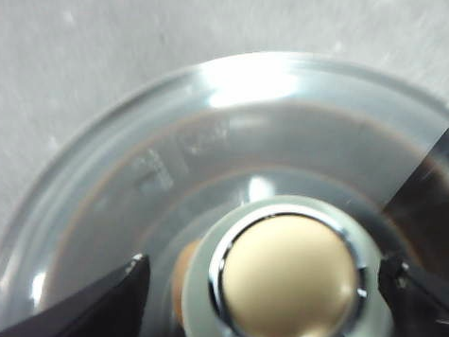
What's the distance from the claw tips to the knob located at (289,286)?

0.011 m

